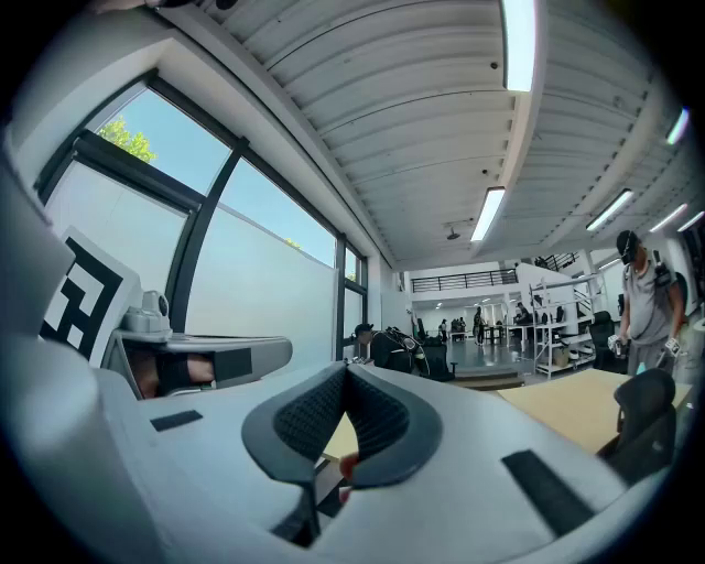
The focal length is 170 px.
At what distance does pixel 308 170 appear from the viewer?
4.219 ft

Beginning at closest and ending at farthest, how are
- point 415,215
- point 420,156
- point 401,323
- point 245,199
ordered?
point 245,199 < point 420,156 < point 415,215 < point 401,323

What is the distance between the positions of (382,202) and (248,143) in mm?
1653

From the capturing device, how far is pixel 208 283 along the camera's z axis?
804mm

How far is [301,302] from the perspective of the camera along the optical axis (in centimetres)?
153.7

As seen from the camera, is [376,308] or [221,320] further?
[376,308]

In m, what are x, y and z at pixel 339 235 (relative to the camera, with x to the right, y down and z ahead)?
(-0.136, -0.651, 2.305)

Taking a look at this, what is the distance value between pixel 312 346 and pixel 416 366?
4.138 feet

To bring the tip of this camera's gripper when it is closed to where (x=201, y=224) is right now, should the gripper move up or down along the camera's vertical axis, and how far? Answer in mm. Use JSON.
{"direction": "up", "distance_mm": 372}

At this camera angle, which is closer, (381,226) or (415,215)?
(415,215)

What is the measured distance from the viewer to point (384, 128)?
43.57 inches

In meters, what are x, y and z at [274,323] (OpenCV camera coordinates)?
(-0.588, 0.334, 1.227)

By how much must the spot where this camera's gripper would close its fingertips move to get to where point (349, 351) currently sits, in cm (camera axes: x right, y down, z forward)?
(1.2, 104.6, 235.1)

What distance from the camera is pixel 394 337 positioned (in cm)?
186.3

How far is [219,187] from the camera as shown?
799 millimetres

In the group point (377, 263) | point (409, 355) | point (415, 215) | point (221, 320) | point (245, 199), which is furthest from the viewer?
point (377, 263)

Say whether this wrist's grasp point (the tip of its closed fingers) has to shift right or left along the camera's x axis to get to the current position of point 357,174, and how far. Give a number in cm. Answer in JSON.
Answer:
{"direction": "right", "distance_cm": 9.5}

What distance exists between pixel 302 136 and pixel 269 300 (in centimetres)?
133.8

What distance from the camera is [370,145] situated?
50.87 inches

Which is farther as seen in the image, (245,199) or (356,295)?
(356,295)

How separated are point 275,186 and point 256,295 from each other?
100.5 cm

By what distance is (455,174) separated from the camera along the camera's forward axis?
1467 mm

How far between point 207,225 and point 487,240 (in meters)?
4.09

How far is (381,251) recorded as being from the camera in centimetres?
314.2

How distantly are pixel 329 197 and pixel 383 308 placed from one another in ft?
6.28

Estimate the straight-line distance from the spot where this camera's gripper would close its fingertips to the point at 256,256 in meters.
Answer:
1.25

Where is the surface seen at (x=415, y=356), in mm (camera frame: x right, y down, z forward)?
(774, 880, 1768)
